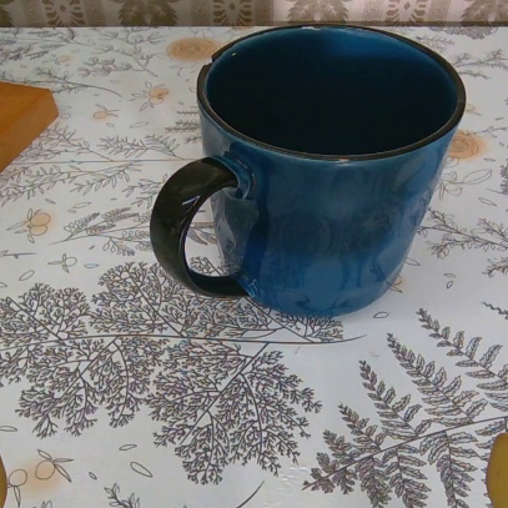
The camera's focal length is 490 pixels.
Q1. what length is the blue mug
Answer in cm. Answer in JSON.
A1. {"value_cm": 11.3}

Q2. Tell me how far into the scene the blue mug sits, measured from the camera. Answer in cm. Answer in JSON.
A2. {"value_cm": 20.5}

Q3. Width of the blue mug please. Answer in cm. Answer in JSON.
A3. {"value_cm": 8.0}

